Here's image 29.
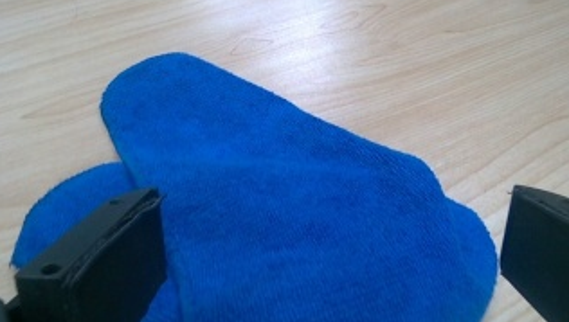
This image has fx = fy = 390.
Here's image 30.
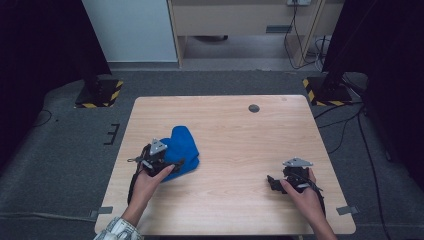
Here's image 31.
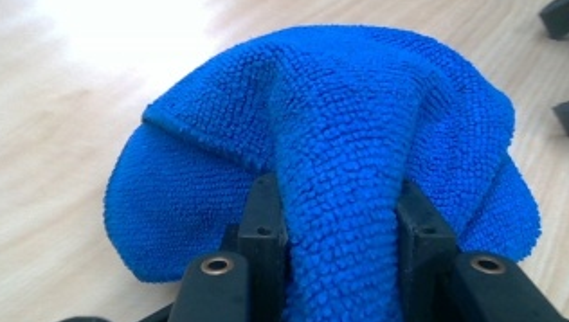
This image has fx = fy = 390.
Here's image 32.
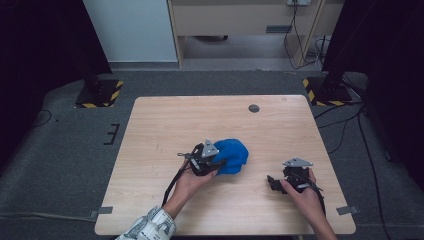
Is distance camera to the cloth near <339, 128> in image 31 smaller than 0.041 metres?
no
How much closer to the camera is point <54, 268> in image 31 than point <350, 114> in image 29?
0.055 metres
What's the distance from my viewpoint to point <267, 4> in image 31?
0.303 metres
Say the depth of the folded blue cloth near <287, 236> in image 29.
0.160 metres
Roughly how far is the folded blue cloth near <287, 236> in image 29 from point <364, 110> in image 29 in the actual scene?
0.102 metres
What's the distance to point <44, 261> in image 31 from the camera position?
0.175 metres
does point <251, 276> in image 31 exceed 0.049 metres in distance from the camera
yes
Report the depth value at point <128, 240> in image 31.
0.133 metres
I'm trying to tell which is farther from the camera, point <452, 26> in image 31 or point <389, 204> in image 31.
point <452, 26> in image 31
